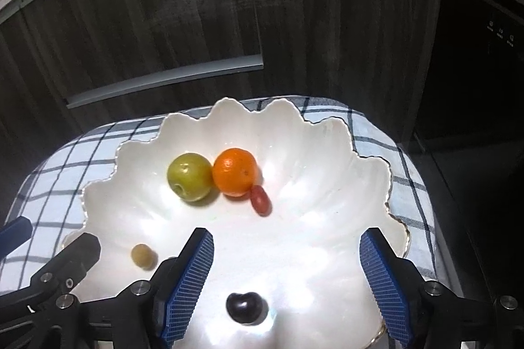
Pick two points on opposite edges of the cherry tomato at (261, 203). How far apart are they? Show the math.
True span ≈ 2.9 cm
Edge pixels: (252, 188), (268, 215)
Span in pixels = √((268 − 252)² + (215 − 188)²) = 31 px
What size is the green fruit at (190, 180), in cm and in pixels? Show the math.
True span ≈ 4.8 cm
Edge pixels: (186, 153), (194, 202)
Span in pixels = √((194 − 186)² + (202 − 153)²) = 50 px
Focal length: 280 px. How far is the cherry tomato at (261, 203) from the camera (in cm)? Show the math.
Distance from the camera = focal length × true span / span in pixels = 280 × 2.9 / 31 = 26.2 cm
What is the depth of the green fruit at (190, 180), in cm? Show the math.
Distance from the camera = focal length × true span / span in pixels = 280 × 4.8 / 50 = 26.9 cm
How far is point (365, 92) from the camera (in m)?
0.69
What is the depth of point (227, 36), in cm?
55.6
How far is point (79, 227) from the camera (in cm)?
26.7
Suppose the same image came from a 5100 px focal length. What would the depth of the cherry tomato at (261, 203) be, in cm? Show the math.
Distance from the camera = focal length × true span / span in pixels = 5100 × 2.9 / 31 = 477.1 cm
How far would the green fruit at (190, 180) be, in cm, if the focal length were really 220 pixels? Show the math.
Distance from the camera = focal length × true span / span in pixels = 220 × 4.8 / 50 = 21.1 cm
